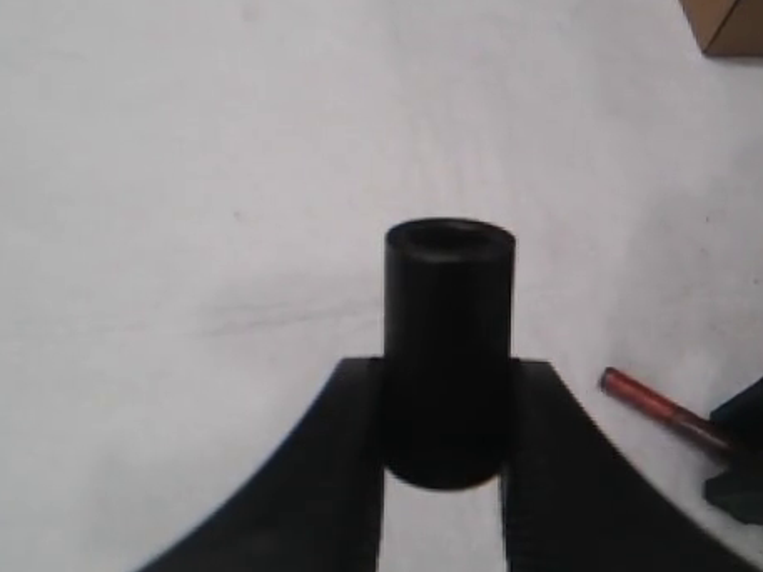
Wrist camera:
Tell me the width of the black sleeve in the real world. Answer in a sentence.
Side to side, the width of the black sleeve is about 18 millimetres.
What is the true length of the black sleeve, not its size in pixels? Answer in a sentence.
End to end, the black sleeve spans about 38 millimetres.
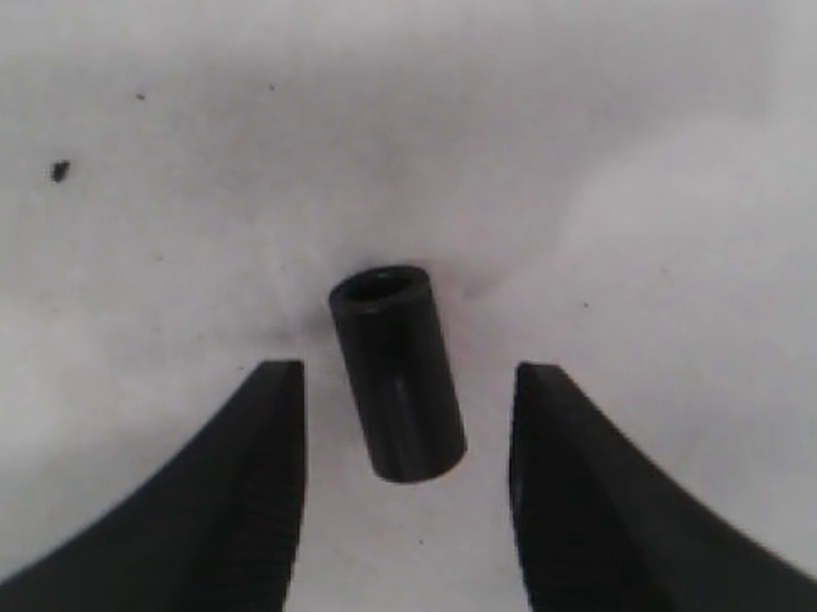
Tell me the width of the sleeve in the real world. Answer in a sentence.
Side to side, the width of the sleeve is about 19 millimetres.
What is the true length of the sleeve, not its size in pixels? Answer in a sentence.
End to end, the sleeve spans about 39 millimetres.
